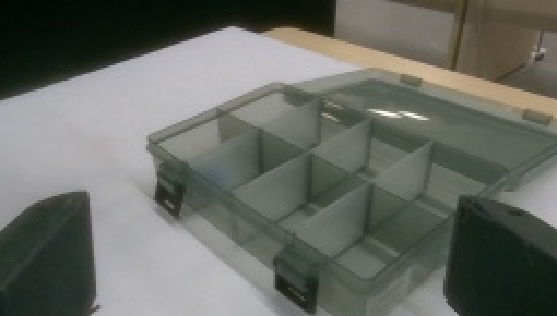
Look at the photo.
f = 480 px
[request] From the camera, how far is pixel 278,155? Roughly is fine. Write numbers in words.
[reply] thirty-four centimetres
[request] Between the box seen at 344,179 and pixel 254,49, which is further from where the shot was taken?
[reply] pixel 254,49
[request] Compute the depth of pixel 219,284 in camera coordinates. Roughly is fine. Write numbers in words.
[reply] twenty-seven centimetres
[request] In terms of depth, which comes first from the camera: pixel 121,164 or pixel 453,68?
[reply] pixel 121,164
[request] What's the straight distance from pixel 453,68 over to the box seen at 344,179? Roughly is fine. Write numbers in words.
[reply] one hundred sixty centimetres
